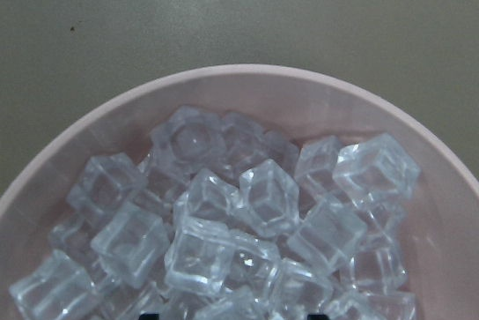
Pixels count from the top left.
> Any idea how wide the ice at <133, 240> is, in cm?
2.5
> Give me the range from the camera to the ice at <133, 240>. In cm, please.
16.5
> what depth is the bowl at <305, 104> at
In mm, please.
166
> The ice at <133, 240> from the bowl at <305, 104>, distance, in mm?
89
